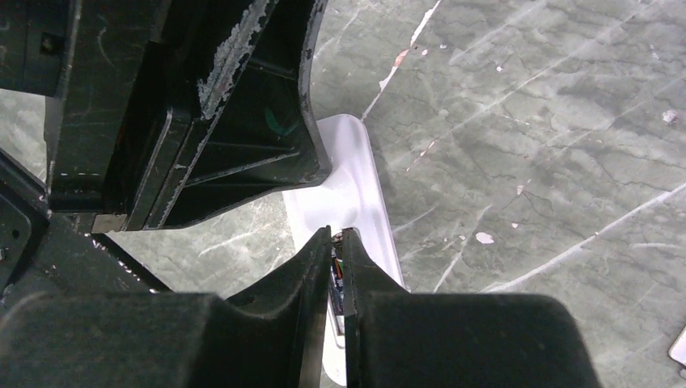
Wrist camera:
**The surface at [591, 288] to the surface at [658, 71], how far?
(1) 9.4 in (2) 4.0 in (3) 6.1 in**
2

**depth of the surface at [658, 71]
(1) 6.0 in (2) 3.0 in (3) 1.5 in (4) 12.2 in**
1

**Estimate the camera's range to the surface at [591, 288].
(1) 6.4 in (2) 10.6 in**
1

**Which one is farther, camera-wise: the surface at [73, 262] or the surface at [662, 231]?
(1) the surface at [73, 262] (2) the surface at [662, 231]**
1

**Given 10 in, is the surface at [261, 220] nearer the camera than that?
(1) Yes (2) No**
1

**What depth does the camera see the surface at [303, 161] at?
(1) 8.6 in (2) 3.6 in (3) 5.6 in (4) 2.3 in**
3

**the depth at the surface at [74, 110]?
(1) 3.8 in (2) 1.3 in (3) 2.6 in (4) 1.8 in**
3

**The surface at [303, 161] from the surface at [74, 110], distance?
(1) 3.2 in (2) 5.5 in**
1

